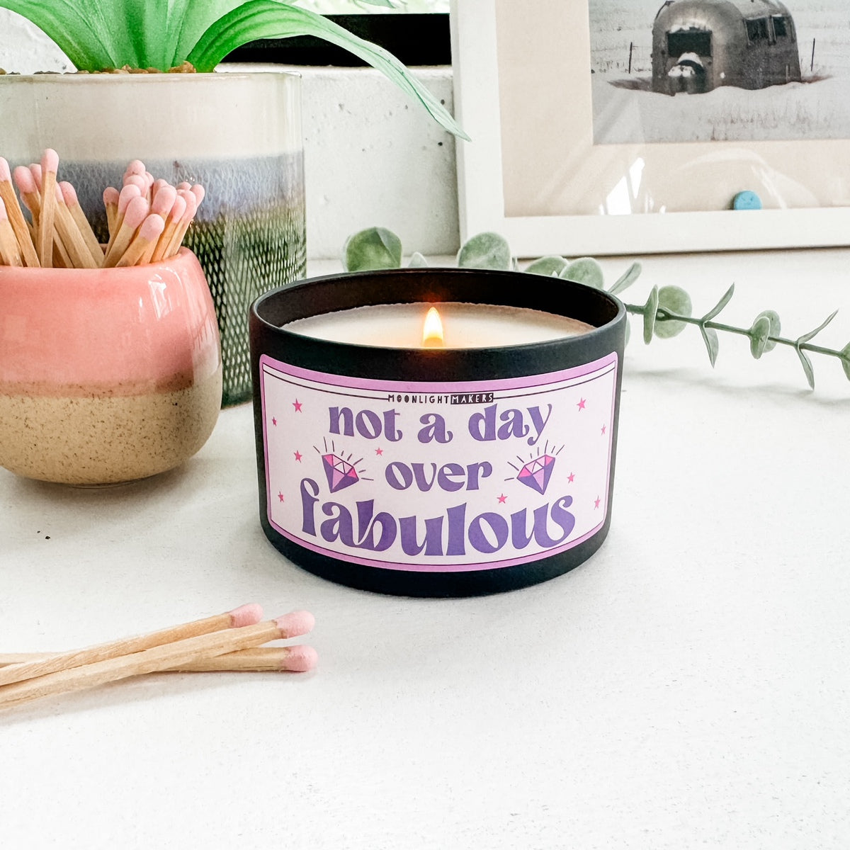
Operator: Which one is less deep in the scene, the lit candle or pixel (570, 469)?
[a] the lit candle [b] pixel (570, 469)
Robot: [b]
Operator: Camera distance of the green plant leaf located at (372, 250)?
[a] 438 millimetres [b] 173 millimetres [c] 275 millimetres
Robot: [a]
Operator: Which sits in front relative to the camera, the green stem located at (732, 330) or pixel (467, 382)?
[a] the green stem located at (732, 330) [b] pixel (467, 382)
Robot: [b]
Operator: Find the depth of the matchstick located at (47, 207).
[a] 160 millimetres [b] 346 millimetres
Robot: [b]
Operator: Quick one: pixel (835, 42) nearer the lens than pixel (281, 367)?
[a] Yes [b] No
Robot: [b]
Operator: Range to the black candle tin?
[a] 306 millimetres [b] 829 millimetres [c] 503 millimetres
Robot: [a]
